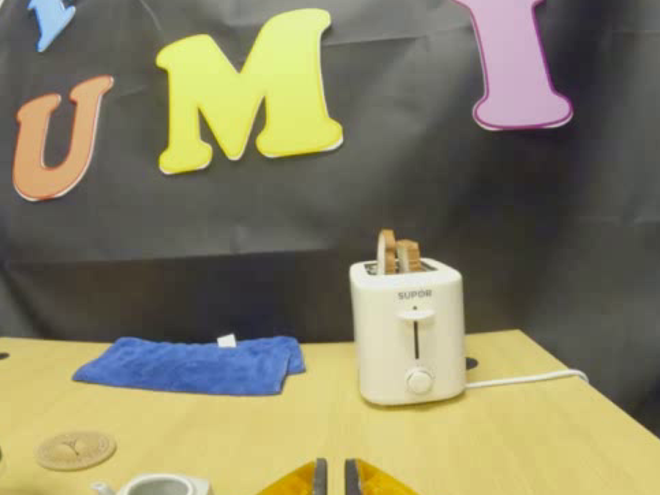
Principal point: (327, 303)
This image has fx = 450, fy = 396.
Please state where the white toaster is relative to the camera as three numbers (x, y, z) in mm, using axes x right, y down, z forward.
84, 57, 488
